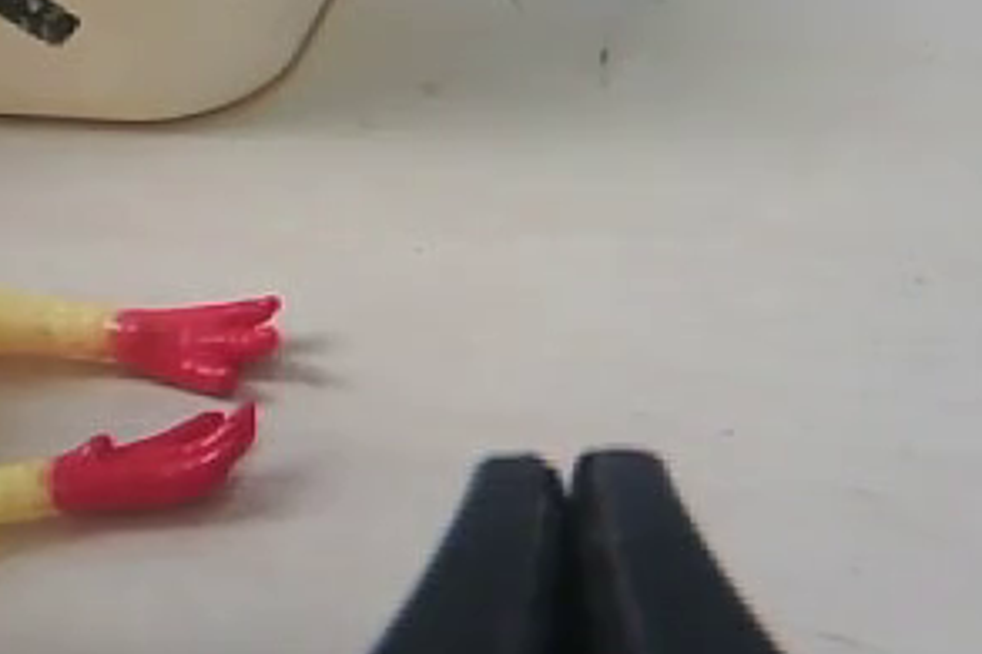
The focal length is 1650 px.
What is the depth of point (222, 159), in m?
0.496
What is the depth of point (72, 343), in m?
0.408
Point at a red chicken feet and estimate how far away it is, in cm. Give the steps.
Location: (175, 467)
Endpoints: (50, 490), (246, 447)
Span in pixels = √((246 − 50)² + (490 − 447)²) = 201 px
True span ≈ 4.3 cm
Depth = focal length × true span / span in pixels = 1650 × 4.3 / 201 = 35.3 cm
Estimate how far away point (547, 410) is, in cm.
39.9
